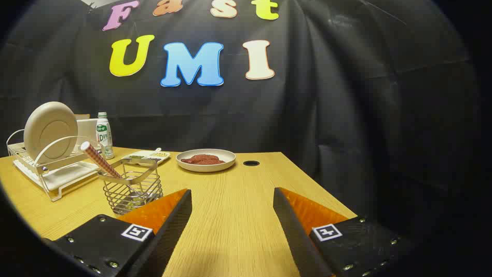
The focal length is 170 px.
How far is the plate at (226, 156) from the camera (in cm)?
55.7
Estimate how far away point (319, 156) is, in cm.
77.0
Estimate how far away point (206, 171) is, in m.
0.447
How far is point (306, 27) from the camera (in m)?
0.878
